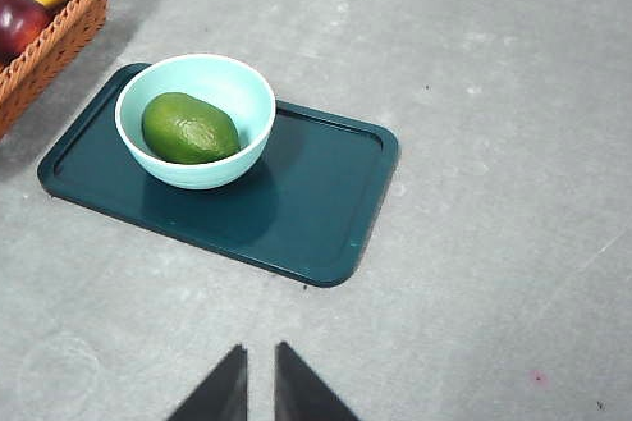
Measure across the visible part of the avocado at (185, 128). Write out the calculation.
Actual size ≈ 7.3 cm
Edge pixels: (142, 128), (236, 128)
Size in pixels = 236 − 142 = 94 px
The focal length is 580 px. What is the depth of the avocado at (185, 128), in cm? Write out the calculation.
Distance from the camera = focal length × actual size ÷ size in pixels = 580 × 7.3 ÷ 94 = 45.0 cm
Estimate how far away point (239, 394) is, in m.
0.100
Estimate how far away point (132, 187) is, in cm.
46.4
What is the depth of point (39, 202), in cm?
46.0
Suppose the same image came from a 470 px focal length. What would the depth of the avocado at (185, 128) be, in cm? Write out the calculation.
Distance from the camera = focal length × actual size ÷ size in pixels = 470 × 7.3 ÷ 94 = 36.5 cm
